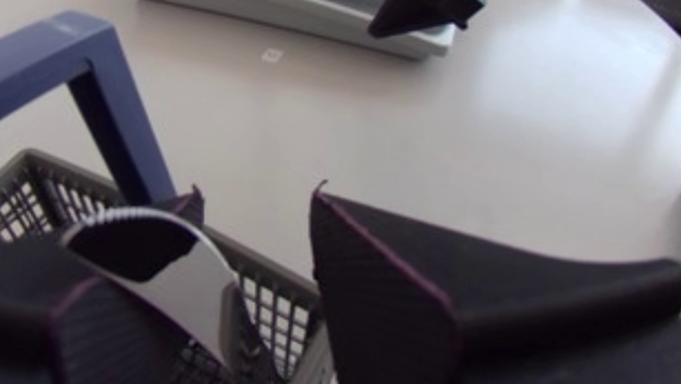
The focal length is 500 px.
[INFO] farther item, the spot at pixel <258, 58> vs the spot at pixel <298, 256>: the spot at pixel <258, 58>
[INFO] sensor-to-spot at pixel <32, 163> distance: 18.7 centimeters
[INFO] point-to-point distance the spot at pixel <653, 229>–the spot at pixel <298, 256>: 26.8 centimeters
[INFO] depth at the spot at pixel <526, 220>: 33.9 centimeters
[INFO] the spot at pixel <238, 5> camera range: 45.3 centimeters
